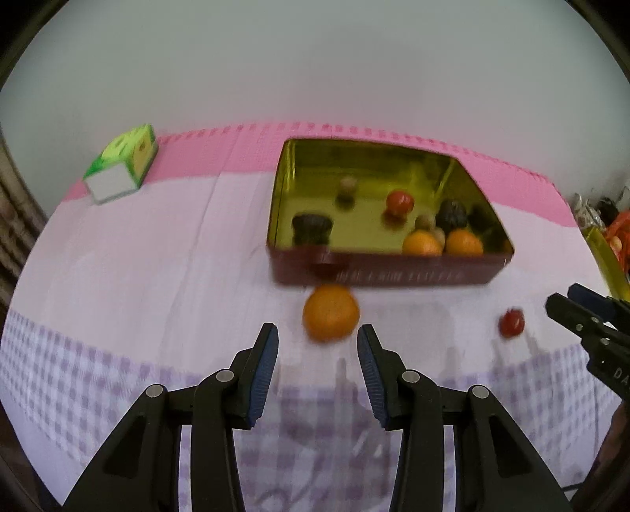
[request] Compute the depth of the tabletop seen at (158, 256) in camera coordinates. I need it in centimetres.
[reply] It's about 21.4 cm away.
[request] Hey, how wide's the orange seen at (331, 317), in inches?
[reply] I'd say 1.6 in.
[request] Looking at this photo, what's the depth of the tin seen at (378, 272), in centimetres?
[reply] The depth is 18.3 cm.
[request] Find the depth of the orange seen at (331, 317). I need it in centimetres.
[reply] Depth: 16.0 cm.
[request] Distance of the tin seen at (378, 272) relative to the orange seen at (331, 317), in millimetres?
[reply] About 54 mm, straight-line.
